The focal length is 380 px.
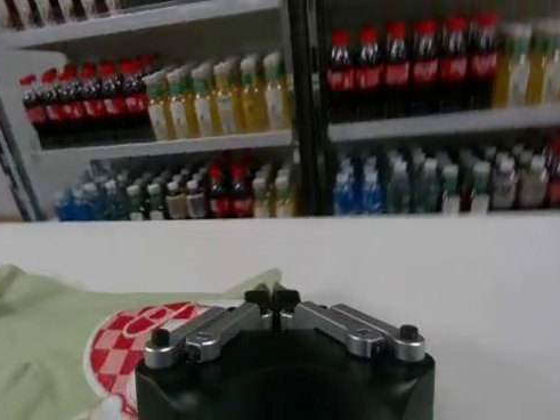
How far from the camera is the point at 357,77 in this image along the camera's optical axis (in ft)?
3.357

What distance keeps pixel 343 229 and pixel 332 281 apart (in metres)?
0.082

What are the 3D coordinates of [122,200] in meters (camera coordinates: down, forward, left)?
(-0.033, 1.264, 0.538)

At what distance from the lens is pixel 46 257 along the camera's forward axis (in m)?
0.376

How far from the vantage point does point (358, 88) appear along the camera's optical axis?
3.391 ft

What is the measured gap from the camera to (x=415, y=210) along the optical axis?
1.128 meters

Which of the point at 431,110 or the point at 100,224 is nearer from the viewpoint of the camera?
the point at 100,224

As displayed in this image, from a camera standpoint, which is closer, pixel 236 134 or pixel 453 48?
pixel 453 48

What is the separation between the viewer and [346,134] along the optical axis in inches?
41.12

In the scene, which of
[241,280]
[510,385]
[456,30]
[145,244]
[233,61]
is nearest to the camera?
[510,385]

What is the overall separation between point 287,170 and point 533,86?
68.1cm

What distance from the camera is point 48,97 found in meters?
1.161

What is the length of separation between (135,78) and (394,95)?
0.749 m

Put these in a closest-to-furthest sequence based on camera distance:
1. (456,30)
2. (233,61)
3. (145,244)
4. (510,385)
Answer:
(510,385) < (145,244) < (456,30) < (233,61)

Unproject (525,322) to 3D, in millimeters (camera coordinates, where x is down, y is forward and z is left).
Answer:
(70, 241, -153)

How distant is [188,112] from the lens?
1120 millimetres

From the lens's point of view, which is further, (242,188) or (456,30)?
(242,188)

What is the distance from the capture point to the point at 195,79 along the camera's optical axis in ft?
3.559

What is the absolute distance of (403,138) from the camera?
1.268m

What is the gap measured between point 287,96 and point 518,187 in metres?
0.681

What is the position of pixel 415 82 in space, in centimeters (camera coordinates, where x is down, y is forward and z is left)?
(-33.4, 101.1, -35.5)

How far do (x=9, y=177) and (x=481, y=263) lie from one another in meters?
1.368

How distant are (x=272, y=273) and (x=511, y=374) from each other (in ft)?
0.565
